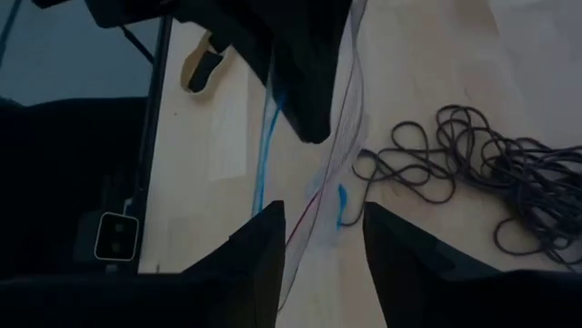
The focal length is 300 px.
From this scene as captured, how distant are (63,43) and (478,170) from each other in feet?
2.260

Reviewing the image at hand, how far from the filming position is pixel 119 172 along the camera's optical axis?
31.8 cm

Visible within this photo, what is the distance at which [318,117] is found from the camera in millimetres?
136

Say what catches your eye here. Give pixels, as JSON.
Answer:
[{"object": "snagged black band", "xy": [455, 164]}]

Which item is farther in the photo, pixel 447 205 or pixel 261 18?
pixel 447 205

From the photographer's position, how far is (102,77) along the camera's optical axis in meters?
0.455

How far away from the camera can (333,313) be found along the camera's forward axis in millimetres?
237

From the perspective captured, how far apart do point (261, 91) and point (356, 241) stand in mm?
190

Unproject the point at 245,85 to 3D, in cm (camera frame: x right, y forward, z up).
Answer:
(-5.4, 33.9, 9.3)

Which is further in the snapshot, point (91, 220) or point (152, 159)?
point (152, 159)

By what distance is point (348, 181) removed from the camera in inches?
10.63

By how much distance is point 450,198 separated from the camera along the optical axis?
0.242 metres

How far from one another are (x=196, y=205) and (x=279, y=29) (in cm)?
23.5

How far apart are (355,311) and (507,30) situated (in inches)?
11.49

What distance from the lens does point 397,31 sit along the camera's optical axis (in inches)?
12.17

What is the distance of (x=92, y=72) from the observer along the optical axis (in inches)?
18.50

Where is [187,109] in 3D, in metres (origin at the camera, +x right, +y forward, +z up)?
(-0.125, 0.351, 0.067)

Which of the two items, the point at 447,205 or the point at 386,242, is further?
the point at 447,205
